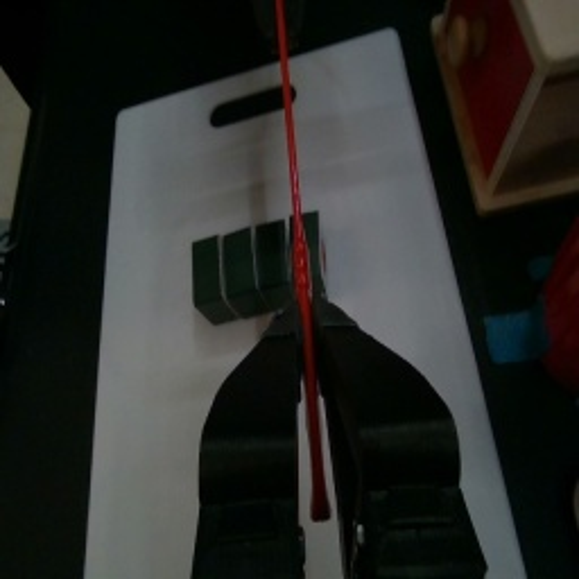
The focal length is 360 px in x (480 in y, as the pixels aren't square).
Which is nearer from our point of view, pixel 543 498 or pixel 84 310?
pixel 543 498

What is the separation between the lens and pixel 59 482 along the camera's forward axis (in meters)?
0.258

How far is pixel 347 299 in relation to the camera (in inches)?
10.08

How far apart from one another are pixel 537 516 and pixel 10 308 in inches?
16.11

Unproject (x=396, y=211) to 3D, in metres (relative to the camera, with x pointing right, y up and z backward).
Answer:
(0.080, 0.043, -0.270)

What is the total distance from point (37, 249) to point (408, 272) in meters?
0.319

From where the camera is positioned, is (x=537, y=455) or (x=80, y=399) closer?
(x=537, y=455)

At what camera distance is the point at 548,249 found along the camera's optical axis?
0.247 m

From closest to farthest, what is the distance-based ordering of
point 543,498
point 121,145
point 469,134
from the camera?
point 543,498, point 469,134, point 121,145

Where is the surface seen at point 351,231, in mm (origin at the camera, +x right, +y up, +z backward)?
(46, 32, -270)

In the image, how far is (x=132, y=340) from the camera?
0.274 m

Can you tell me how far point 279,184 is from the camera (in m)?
0.292

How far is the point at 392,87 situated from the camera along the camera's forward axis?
0.302 m

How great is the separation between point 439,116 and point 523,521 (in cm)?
22.4

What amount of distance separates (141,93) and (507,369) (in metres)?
0.362

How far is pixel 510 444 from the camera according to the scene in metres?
0.217

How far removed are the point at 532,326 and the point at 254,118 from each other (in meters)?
0.247

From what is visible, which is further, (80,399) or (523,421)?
(80,399)

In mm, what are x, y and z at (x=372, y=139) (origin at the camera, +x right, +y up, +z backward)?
(66, 91, -291)

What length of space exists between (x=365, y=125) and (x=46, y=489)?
324 millimetres

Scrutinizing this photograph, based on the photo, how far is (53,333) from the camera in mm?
290

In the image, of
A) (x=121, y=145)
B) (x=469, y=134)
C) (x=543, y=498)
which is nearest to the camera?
(x=543, y=498)

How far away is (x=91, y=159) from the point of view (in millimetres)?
333
